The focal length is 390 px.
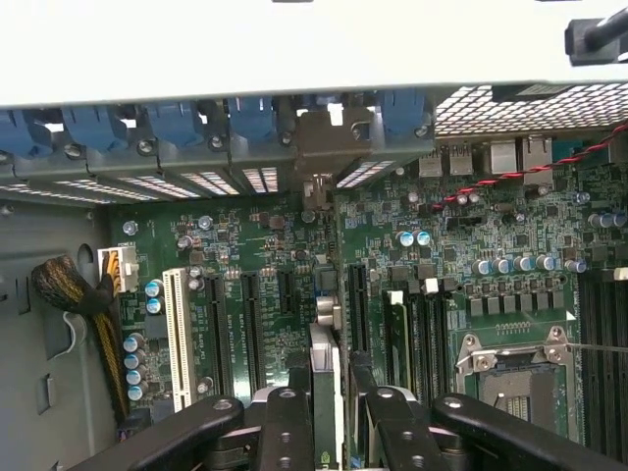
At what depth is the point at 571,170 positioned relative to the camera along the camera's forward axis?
23.5 centimetres

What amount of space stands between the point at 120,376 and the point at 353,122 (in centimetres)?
18.4

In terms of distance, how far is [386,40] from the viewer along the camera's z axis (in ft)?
0.240

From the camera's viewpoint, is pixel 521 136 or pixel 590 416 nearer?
pixel 521 136

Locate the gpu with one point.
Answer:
[324, 377]

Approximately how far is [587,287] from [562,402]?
0.240ft

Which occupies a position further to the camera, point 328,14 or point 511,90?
point 511,90

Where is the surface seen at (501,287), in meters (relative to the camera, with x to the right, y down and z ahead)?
(0.114, 0.029, 0.231)

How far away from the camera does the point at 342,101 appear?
110 mm

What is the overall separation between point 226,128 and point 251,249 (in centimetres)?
11.7

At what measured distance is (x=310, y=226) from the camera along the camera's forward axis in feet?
0.732

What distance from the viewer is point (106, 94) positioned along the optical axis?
0.230 ft

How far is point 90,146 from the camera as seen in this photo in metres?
0.102

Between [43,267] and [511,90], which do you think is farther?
[43,267]

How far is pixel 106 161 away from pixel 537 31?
0.110 meters

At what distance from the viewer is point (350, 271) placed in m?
0.221

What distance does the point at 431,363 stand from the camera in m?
0.228

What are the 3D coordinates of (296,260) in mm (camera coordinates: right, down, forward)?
(-9, 12, 222)
